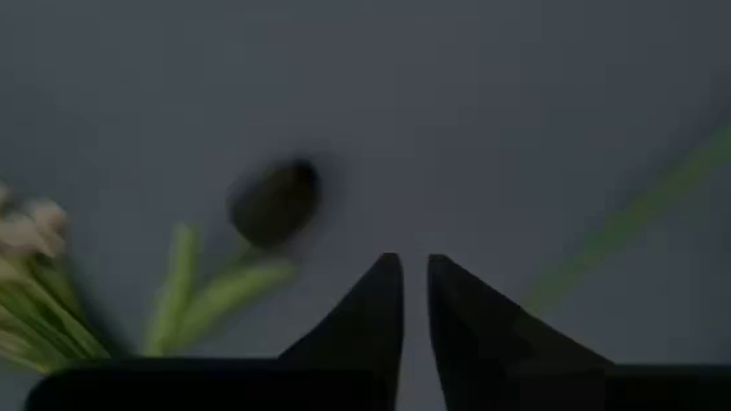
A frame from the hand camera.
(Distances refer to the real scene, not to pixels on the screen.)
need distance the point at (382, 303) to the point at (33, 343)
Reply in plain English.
The distance of the point at (382, 303) from the point at (33, 343) is about 31.8 cm.
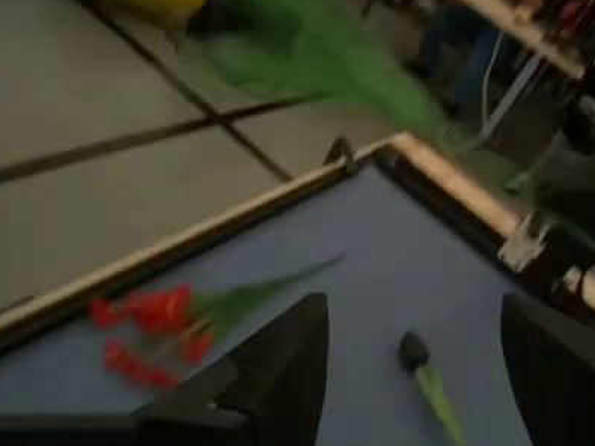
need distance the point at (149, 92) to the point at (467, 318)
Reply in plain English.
The distance of the point at (149, 92) from the point at (467, 318) is about 201.4 cm.
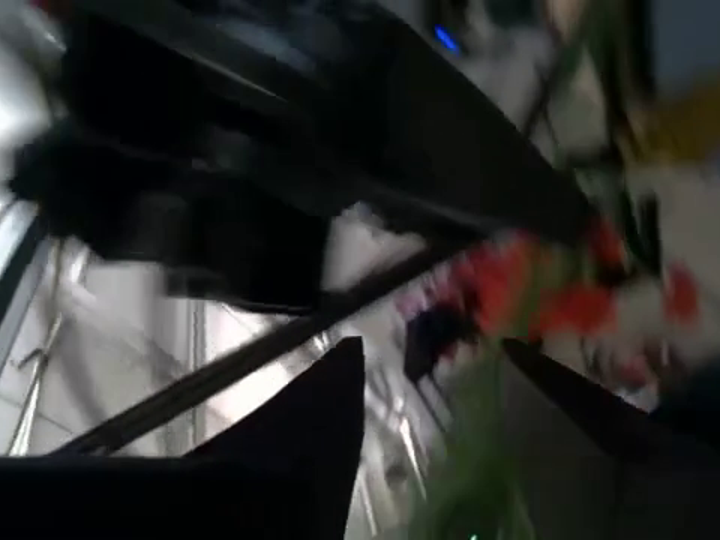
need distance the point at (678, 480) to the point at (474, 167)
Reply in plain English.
The distance of the point at (678, 480) from the point at (474, 167) is about 9.6 cm.
